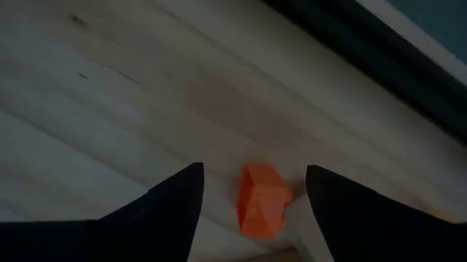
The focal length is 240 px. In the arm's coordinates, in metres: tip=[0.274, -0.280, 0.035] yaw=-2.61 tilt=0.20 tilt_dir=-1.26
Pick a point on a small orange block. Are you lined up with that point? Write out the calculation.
Small orange block: pixel (265, 199)
Going straight down, the gripper lands at: (249, 150)
Offset right in the picture ~ 0.006 m
Offset up in the picture ~ -0.021 m
Picture right, in the arm's axes = (cos(yaw), sin(yaw)) = (cos(-2.61), sin(-2.61)) = (-0.862, -0.507)
Picture up, in the arm's axes = (-sin(yaw), cos(yaw)) = (0.507, -0.862)
Move = offset right * picture right + offset up * picture up = 0.006 * (-0.862, -0.507) + (-0.021) * (0.507, -0.862) = (-0.016, 0.015) m
New position = tip + move = (0.274, -0.280) + (-0.016, 0.015) = (0.258, -0.265) m
Distance to move = sqrt((-0.016)**2 + 0.015**2) = 0.022 m
Lined up (within 0.02 m)? 0.022 >= 0.02, so no
